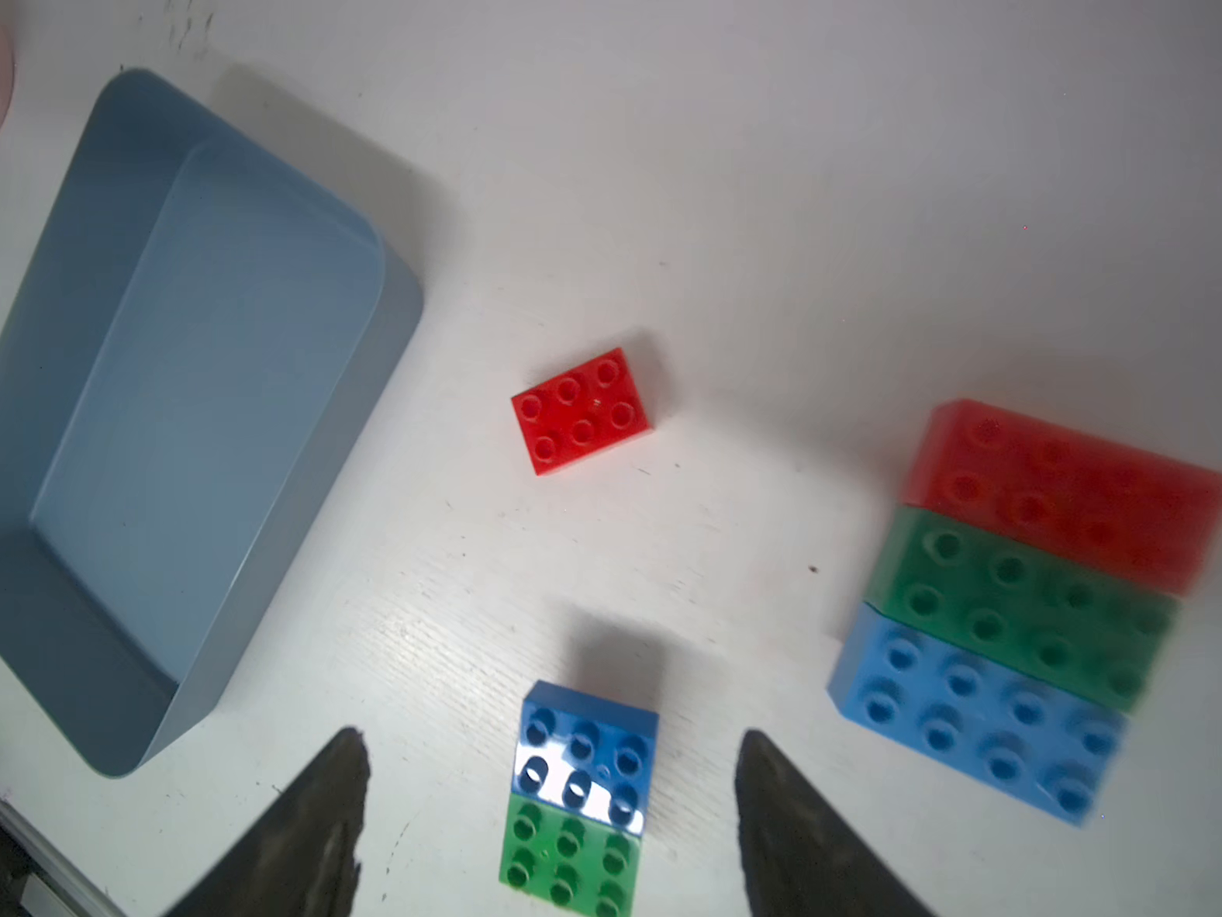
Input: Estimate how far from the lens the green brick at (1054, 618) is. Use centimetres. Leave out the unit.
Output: 14.3
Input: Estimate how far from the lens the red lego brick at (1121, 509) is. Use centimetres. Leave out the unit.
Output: 14.0
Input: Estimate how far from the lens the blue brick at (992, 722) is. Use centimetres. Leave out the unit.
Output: 14.7
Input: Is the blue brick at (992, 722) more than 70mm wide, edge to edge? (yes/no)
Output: no
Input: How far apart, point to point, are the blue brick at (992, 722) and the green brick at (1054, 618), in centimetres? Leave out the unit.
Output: 3.2
